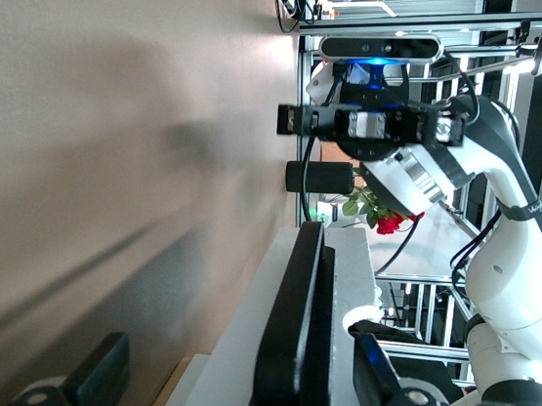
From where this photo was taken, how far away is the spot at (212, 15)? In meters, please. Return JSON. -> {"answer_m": 0.462}
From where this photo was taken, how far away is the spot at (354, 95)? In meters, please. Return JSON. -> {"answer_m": 0.378}
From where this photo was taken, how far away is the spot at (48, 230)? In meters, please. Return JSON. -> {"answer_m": 0.209}
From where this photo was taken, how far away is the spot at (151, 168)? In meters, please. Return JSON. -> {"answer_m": 0.322}
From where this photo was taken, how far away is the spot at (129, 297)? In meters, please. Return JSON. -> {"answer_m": 0.294}
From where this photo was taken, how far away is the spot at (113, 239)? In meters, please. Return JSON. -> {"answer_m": 0.270}
